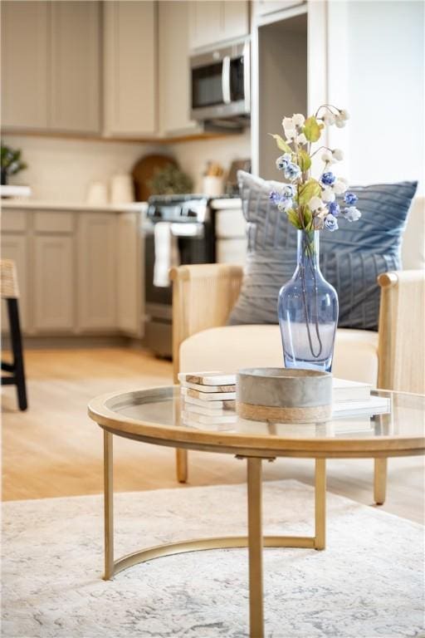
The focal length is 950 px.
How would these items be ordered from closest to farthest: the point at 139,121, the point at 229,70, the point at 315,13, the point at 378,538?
the point at 378,538
the point at 315,13
the point at 229,70
the point at 139,121

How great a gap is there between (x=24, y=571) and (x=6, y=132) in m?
5.03

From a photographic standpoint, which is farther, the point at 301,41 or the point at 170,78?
the point at 170,78

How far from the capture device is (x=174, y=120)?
6.37 m

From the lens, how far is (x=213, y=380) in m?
1.70

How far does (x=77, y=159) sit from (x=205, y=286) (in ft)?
13.9

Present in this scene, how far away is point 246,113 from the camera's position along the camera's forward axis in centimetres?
543

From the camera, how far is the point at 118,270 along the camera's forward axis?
6355mm

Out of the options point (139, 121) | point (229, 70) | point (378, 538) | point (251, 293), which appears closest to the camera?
point (378, 538)

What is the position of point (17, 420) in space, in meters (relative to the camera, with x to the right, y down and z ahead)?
(-0.74, 0.39, 3.63)

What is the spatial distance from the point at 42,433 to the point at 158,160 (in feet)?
12.6

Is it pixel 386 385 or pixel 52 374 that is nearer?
pixel 386 385

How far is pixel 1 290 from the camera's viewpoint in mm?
3719

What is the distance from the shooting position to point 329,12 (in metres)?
4.41

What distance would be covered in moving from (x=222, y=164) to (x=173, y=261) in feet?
4.14

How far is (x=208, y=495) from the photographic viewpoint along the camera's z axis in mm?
2496

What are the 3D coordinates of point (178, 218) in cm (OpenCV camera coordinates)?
(-19, -57, 535)

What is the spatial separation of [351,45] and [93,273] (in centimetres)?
255

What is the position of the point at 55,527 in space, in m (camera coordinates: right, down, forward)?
(-0.36, 0.48, 2.18)

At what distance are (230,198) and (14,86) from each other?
2154 mm

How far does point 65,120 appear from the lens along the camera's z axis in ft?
21.4

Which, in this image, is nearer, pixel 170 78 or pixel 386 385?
pixel 386 385

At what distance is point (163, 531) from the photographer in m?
2.16
